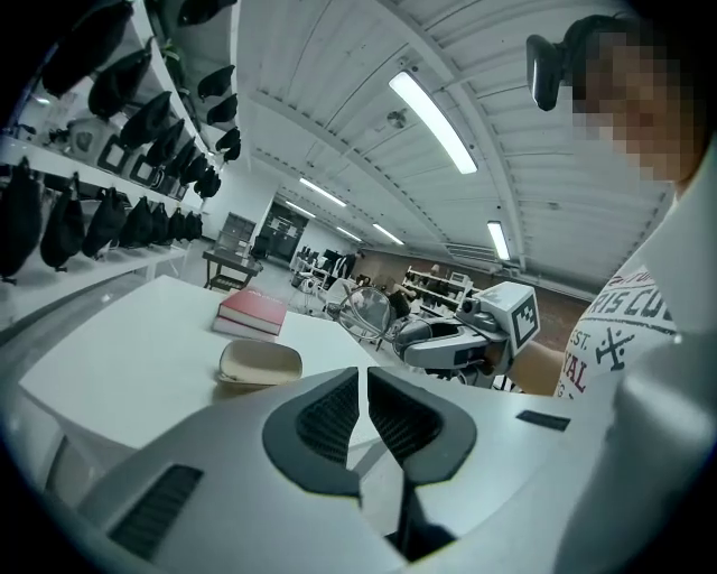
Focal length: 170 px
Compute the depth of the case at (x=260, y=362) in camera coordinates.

0.30 metres

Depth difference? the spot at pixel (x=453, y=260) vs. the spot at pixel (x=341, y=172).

1.14 metres

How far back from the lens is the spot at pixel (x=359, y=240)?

4.79 metres

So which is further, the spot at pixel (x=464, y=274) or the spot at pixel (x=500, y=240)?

the spot at pixel (x=464, y=274)

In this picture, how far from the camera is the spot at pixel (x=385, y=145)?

1.94 metres

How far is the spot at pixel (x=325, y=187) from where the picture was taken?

3.92 metres

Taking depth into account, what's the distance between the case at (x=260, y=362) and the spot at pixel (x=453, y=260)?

4.79 metres

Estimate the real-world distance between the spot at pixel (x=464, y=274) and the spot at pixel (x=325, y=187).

4.15 metres

